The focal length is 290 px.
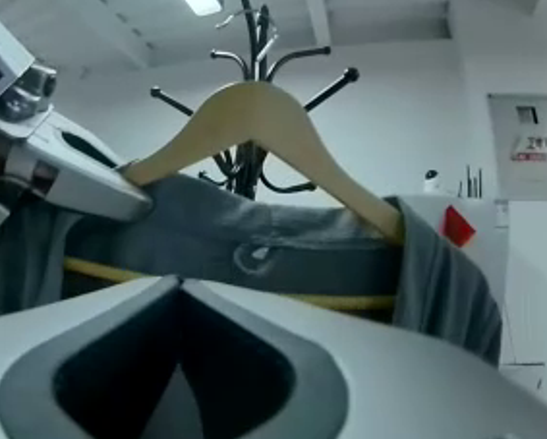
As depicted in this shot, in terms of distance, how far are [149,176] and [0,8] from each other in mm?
3341

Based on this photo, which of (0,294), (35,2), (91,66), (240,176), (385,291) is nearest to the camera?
(0,294)

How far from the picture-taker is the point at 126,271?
193 millimetres

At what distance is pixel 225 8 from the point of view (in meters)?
1.769

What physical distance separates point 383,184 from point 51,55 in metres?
3.656

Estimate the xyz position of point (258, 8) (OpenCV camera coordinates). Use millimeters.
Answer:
(-24, -1487, 1761)

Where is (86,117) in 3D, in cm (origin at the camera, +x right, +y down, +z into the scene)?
(-191.8, -100.5, 244.8)

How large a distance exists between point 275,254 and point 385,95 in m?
1.926

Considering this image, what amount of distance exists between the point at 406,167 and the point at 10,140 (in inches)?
74.34

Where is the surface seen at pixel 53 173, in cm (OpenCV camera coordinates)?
(-12.7, -2.1, 13.7)

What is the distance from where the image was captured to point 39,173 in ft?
0.438

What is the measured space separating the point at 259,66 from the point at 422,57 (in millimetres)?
1811

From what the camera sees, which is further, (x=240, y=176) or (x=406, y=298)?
(x=240, y=176)

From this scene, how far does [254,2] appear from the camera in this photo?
1710 mm

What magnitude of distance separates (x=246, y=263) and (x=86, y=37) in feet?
10.225

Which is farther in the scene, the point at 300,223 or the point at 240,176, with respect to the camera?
the point at 240,176

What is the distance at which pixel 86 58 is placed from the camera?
2.460 m

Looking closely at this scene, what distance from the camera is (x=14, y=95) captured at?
11.3 centimetres

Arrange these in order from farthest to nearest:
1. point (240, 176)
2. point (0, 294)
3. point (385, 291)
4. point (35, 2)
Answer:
point (35, 2) > point (240, 176) > point (385, 291) > point (0, 294)

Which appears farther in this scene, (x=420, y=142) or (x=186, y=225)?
(x=420, y=142)

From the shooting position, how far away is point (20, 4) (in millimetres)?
1458

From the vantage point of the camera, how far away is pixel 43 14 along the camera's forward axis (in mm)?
1640

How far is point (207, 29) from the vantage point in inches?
79.54
